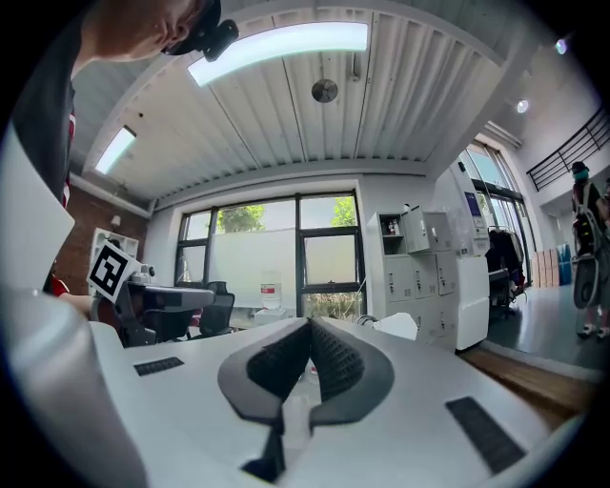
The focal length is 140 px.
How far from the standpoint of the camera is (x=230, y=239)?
2592 millimetres

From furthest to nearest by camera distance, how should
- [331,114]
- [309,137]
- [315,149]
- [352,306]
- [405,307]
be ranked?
[352,306] → [315,149] → [309,137] → [331,114] → [405,307]

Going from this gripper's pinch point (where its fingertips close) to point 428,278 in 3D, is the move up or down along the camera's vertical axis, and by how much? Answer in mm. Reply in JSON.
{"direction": "down", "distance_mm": 293}

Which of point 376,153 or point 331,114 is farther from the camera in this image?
point 376,153

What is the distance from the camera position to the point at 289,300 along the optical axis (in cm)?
224.0

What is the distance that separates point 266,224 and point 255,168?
1.029 m

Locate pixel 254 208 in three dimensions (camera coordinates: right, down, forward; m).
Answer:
(-1.036, -0.752, 2.682)

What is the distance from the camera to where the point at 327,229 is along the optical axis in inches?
93.76

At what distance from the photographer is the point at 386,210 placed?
203.6cm

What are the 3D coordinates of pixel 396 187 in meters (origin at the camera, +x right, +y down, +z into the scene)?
(1.518, -1.002, 2.102)

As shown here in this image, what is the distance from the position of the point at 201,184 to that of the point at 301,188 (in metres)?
2.075

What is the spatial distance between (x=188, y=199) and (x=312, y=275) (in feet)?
10.022

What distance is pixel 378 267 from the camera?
4.865 ft

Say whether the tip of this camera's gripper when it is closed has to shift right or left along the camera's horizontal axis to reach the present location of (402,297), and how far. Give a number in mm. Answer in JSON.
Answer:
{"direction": "right", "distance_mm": 979}

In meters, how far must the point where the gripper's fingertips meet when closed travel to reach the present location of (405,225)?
1.727

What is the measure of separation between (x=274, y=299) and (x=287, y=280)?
2.107 ft

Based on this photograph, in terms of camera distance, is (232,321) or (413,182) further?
(232,321)

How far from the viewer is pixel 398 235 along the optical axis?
1.476 m

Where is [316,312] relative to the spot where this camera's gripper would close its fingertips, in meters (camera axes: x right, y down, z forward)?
(0.169, 1.005, 2.099)

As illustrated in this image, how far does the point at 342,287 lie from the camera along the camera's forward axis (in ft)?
7.245

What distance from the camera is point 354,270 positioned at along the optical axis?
7.527 feet

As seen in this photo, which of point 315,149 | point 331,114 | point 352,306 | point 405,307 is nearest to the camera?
point 405,307

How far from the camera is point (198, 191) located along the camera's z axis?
241.2 cm

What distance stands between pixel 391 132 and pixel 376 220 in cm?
141.1

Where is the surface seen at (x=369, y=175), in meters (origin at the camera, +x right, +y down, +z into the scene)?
(1.056, -1.199, 2.188)

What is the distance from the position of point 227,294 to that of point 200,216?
212.1 cm
